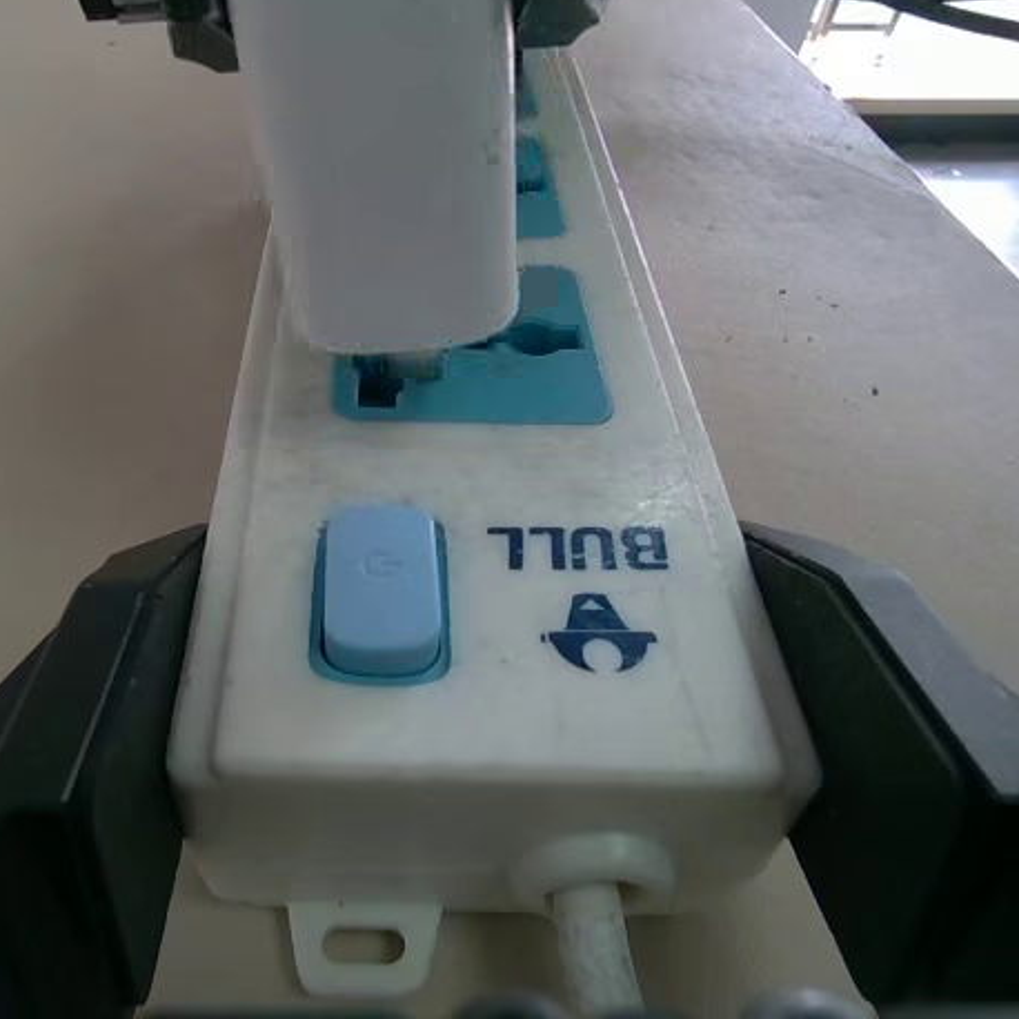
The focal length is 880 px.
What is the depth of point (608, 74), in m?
0.253
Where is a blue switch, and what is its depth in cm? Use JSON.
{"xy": [381, 597], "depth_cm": 8.3}
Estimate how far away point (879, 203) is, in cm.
21.1
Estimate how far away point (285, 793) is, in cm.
7.6
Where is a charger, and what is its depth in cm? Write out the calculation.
Position in the image: (381, 152)
Edge pixels: (256, 153), (515, 153)
Size in pixels = 515 - 256 = 259 px
Real size ≈ 2.4 cm
Distance from the camera = focal length * real size / size in pixels = 880 * 2.4 / 259 = 8.2 cm
